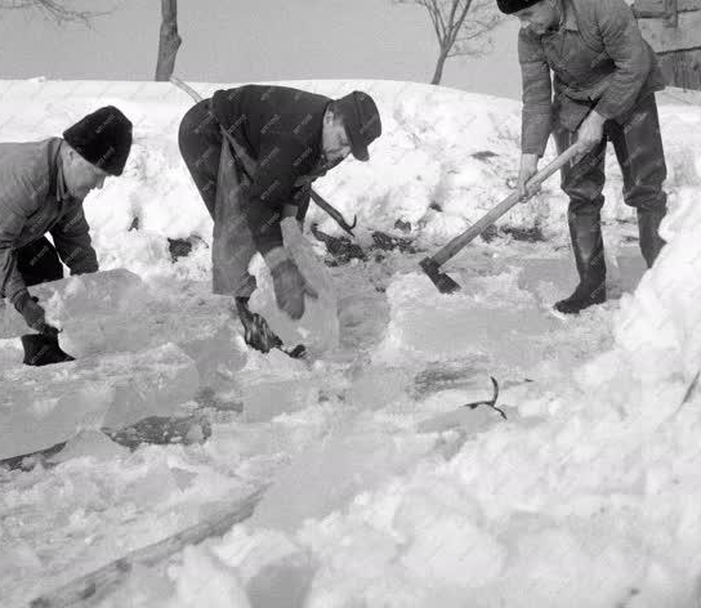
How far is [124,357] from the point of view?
3.68m

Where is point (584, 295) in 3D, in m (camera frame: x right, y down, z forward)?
(1.22, -0.04, 4.21)

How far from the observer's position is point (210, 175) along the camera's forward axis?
3893 mm

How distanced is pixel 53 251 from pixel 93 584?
2720mm

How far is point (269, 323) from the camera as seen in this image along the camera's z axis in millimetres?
4185

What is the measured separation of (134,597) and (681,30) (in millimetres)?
11417

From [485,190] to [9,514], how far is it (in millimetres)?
5016

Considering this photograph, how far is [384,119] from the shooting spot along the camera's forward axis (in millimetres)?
7381

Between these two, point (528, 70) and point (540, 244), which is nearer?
point (528, 70)

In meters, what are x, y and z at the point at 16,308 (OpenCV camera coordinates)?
(-1.35, 0.02, 3.29)

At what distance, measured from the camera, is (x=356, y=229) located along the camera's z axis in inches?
240

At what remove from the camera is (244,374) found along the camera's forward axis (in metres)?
3.75

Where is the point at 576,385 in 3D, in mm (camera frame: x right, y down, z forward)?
(492, 178, 1764)

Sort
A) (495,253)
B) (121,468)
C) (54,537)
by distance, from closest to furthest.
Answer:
(54,537) < (121,468) < (495,253)

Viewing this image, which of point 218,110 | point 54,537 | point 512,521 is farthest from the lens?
point 218,110

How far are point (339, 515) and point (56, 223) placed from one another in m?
2.67

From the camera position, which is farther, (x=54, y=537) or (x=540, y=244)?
(x=540, y=244)

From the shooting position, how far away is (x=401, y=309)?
13.9 ft

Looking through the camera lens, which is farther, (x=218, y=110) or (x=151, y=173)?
(x=151, y=173)

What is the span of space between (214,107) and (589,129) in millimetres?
1751

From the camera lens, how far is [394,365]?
3690 millimetres

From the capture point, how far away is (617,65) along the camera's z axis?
372 cm

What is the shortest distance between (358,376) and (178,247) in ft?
8.83
